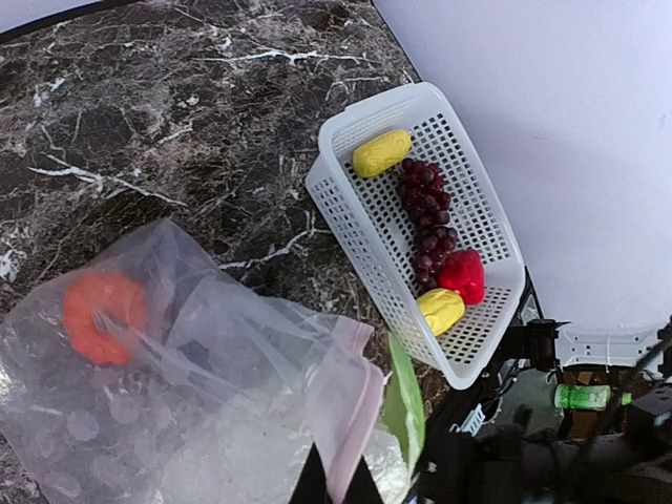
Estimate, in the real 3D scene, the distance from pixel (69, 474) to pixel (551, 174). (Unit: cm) 85.2 cm
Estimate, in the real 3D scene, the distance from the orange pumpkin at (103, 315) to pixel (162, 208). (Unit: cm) 12.6 cm
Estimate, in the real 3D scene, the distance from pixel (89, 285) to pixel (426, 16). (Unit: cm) 73.2 cm
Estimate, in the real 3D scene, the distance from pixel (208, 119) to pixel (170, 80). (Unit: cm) 6.7 cm
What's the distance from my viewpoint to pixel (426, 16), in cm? 60.1 cm
